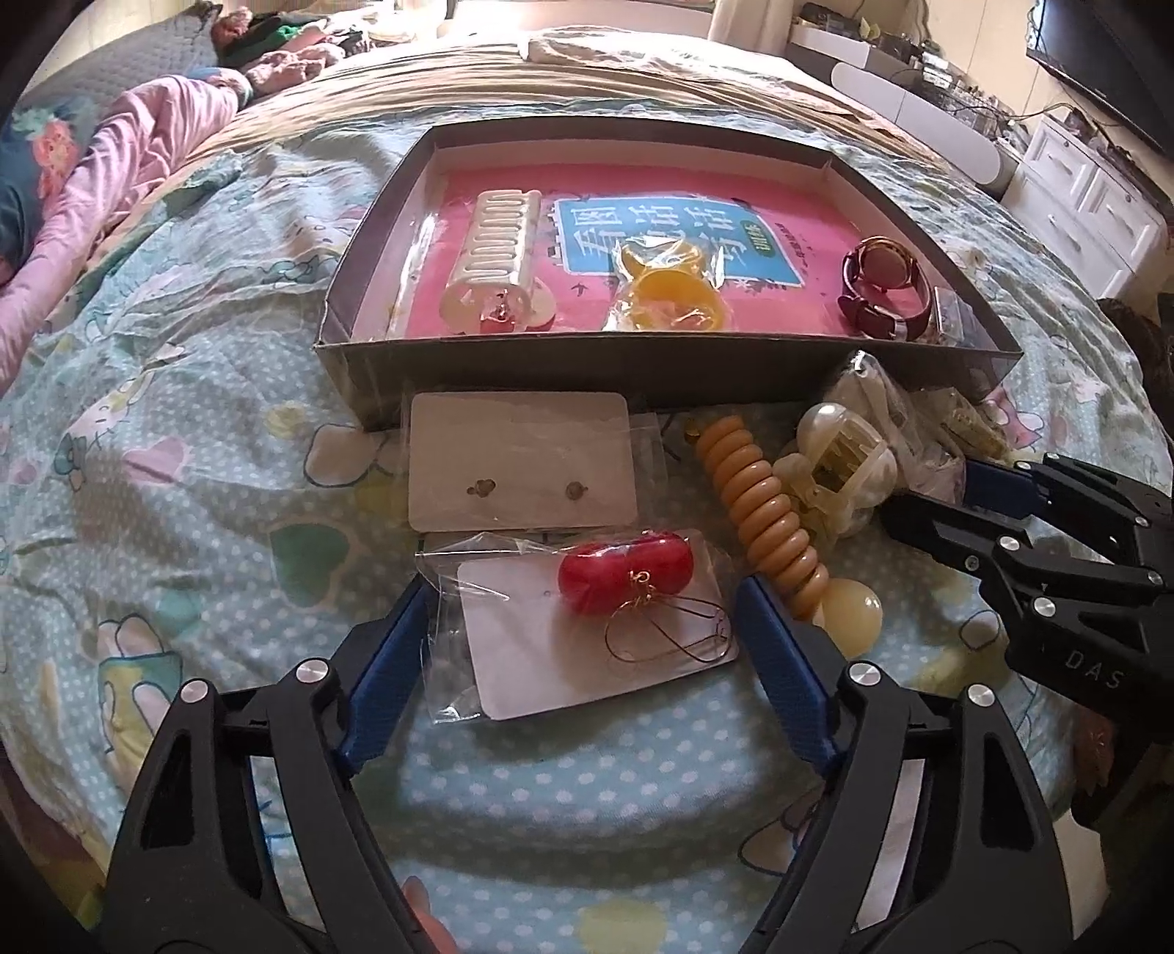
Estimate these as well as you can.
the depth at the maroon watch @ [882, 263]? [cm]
Approximately 19.3 centimetres
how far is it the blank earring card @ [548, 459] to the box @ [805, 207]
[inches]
Approximately 11.0 inches
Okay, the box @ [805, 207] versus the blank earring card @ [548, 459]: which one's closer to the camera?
The blank earring card
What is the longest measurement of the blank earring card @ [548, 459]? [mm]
Approximately 64 millimetres
